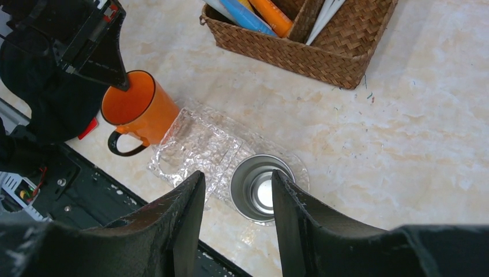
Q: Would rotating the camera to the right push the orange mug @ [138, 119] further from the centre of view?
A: yes
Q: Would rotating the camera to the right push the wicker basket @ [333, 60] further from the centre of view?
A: no
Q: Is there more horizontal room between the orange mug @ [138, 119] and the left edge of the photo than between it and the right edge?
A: no
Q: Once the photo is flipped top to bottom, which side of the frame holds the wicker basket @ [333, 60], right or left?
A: right
